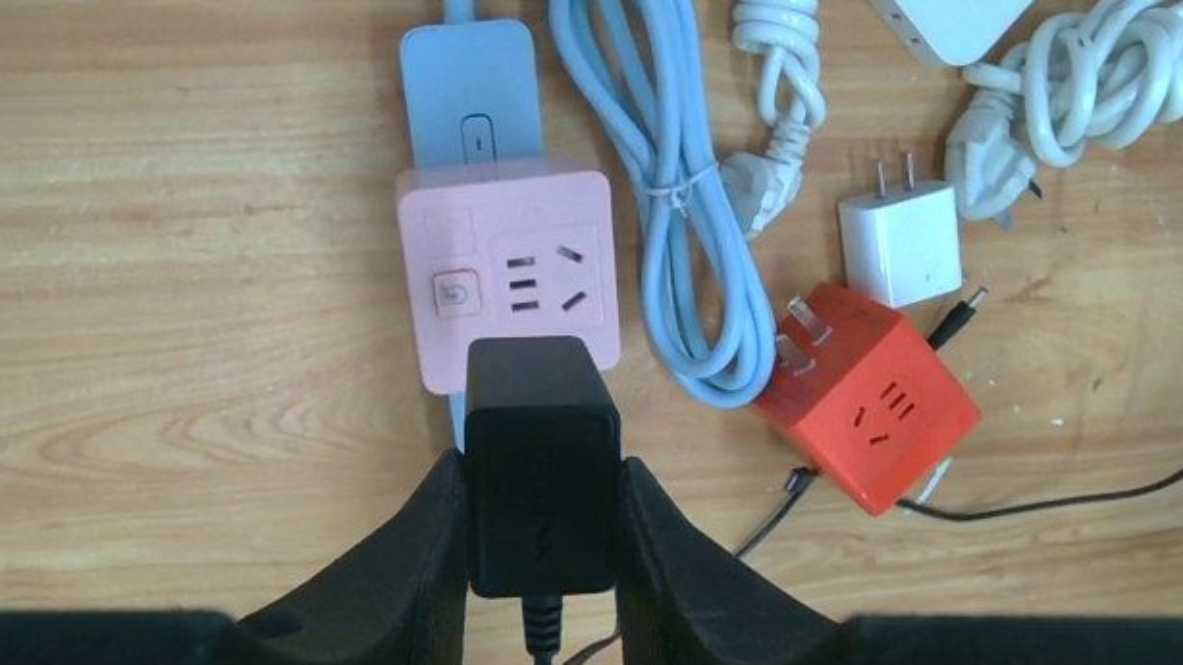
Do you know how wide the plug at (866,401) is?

approximately 8.0 centimetres

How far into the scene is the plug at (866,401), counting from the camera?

approximately 30.3 centimetres

